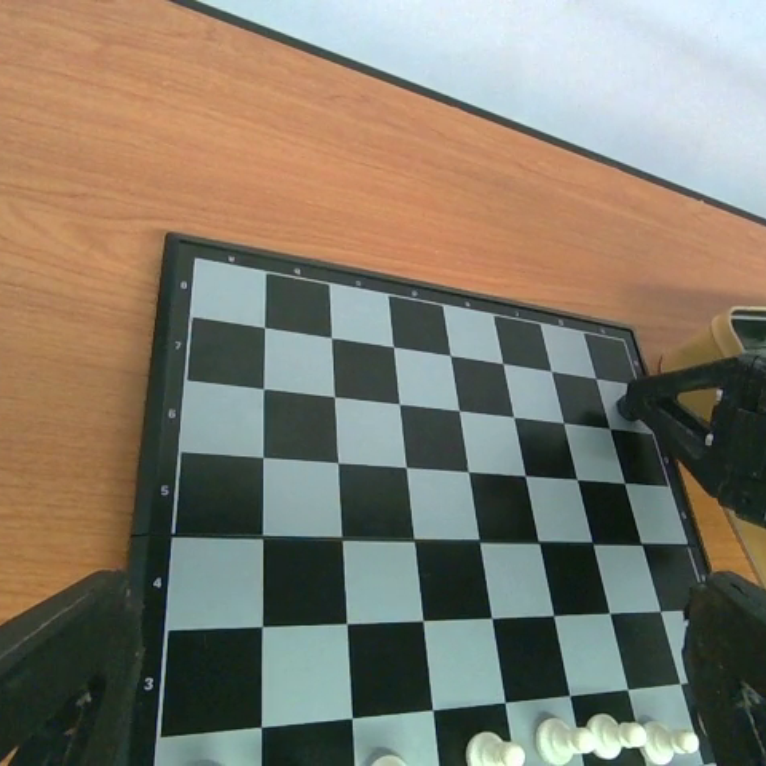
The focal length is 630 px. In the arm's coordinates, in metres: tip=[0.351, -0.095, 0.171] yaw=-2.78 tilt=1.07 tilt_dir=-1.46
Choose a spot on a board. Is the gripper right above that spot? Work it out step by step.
Board: pixel (407, 543)
Spot straight below the gripper: (230, 707)
Error right in the image ≈ 0.062 m
Error up in the image ≈ 0.065 m
Image right, in the arm's axes = (cos(yaw), sin(yaw)) = (cos(-2.78), sin(-2.78)) = (-0.935, -0.354)
Image up, in the arm's axes = (-sin(yaw), cos(yaw)) = (0.354, -0.935)
Move = error right × image right + error up × image up = 0.062 × (-0.935, -0.354) + 0.065 × (0.354, -0.935) = (-0.035, -0.083) m
Goal = tip + move = (0.351, -0.095) + (-0.035, -0.083) = (0.316, -0.178) m
Distance to move = √((-0.035)² + (-0.083)²) = 0.090 m
Lined up (within 0.02 m)? 0.090 ≥ 0.02, so no
